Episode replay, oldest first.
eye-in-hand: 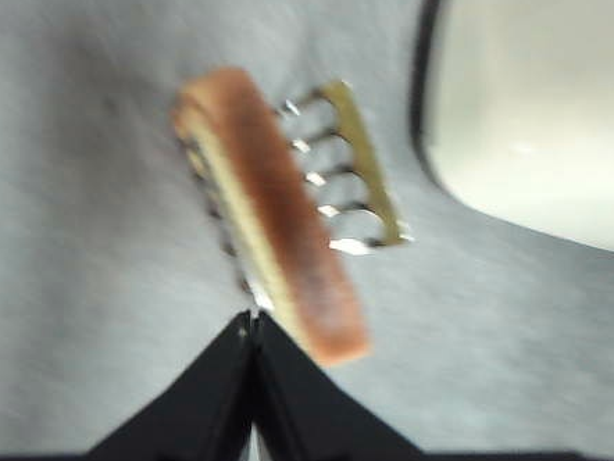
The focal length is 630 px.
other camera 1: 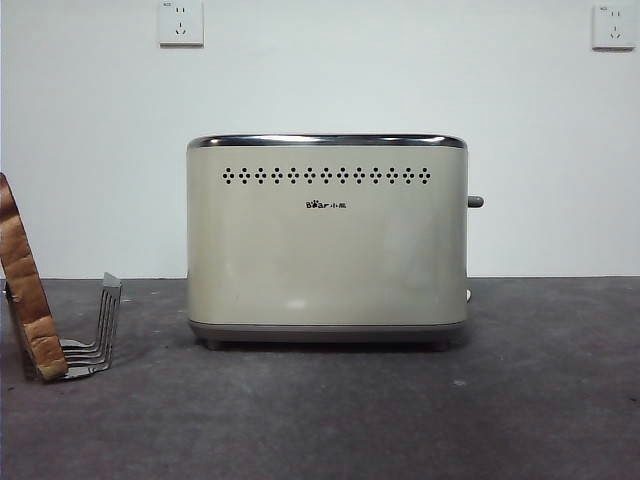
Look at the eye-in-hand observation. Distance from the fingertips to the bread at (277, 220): 3.3 inches.
